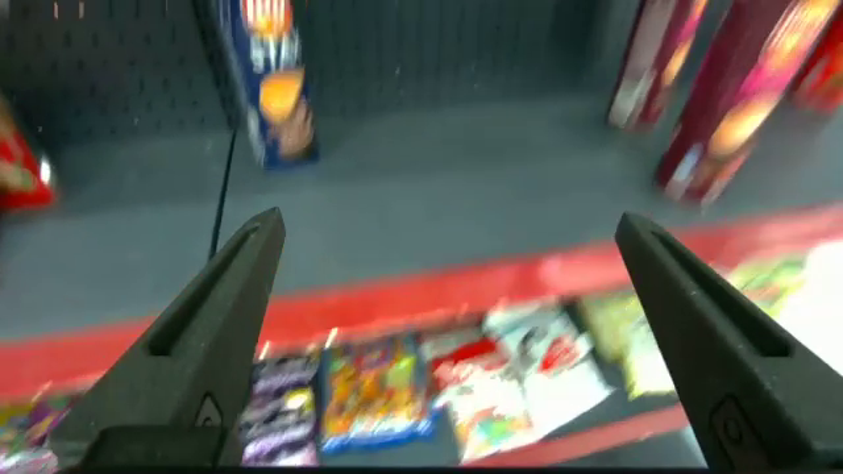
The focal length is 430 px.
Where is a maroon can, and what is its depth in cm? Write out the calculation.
Location: (768, 32)
Endpoints: (702, 67), (772, 109)
Span in pixels = sqrt((772 - 702)**2 + (109 - 67)**2) = 82 px
Real span ~ 6.4 cm
Distance from the camera = focal length * real span / span in pixels = 430 * 6.4 / 82 = 33.6 cm
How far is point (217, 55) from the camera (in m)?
0.471
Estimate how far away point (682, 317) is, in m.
0.098
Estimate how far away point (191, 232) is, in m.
0.373
